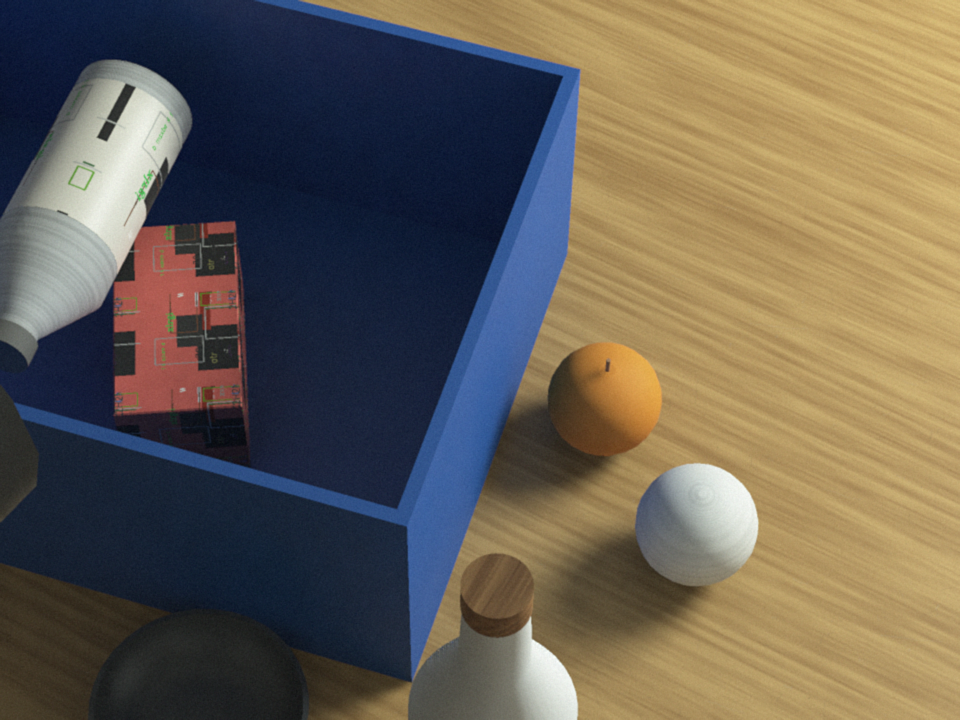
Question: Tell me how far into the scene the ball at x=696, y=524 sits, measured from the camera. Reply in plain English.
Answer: Roughly 1.24 metres from the viewpoint.

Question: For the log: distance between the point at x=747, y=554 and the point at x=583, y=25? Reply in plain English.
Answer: My estimate is 0.42 metres.

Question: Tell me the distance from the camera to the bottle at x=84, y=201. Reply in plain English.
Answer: Somewhere near 1.26 metres.

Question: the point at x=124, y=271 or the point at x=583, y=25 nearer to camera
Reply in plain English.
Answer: The nearer one is the point at x=124, y=271.

